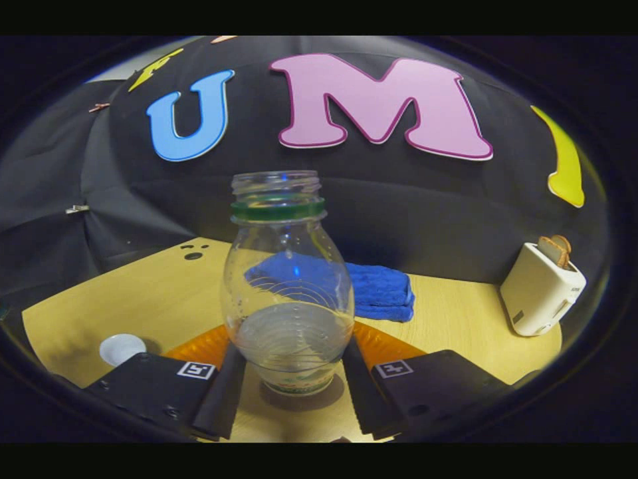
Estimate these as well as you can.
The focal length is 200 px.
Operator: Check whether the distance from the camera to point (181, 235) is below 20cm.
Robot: no
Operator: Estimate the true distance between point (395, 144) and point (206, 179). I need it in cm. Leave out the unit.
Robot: 45.8
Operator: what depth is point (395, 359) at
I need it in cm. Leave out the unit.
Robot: 7.9
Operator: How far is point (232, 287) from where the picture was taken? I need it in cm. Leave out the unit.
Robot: 8.3
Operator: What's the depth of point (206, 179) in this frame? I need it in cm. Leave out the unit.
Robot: 44.8
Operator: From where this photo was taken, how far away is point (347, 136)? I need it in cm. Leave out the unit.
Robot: 31.6
